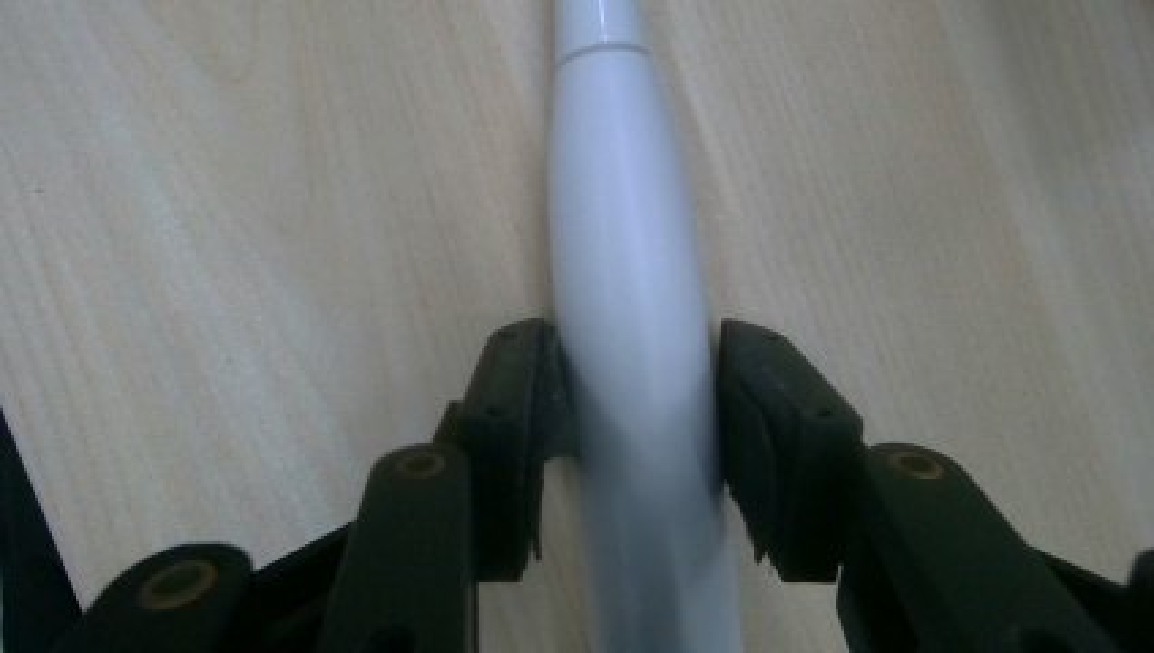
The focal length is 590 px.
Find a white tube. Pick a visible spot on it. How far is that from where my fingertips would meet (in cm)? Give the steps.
Where the fingertips would meet: pixel (622, 371), depth ≈ 11.2 cm
White tube: pixel (627, 268), depth ≈ 8.4 cm
Forward = object depth - fingertip depth = 8.4 - 11.2 = -2.8 cm
Right of the fingertips ≈ -0.2 cm
Down from the fingertips ≈ -1.7 cm
Straight-line distance = √(forward² + right² + down²) = √((-2.8)² + (-0.2)² + (-1.7)²) = 3.3 cm
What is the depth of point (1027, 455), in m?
0.114
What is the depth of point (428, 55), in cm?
10.9
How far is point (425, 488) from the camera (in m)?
0.063
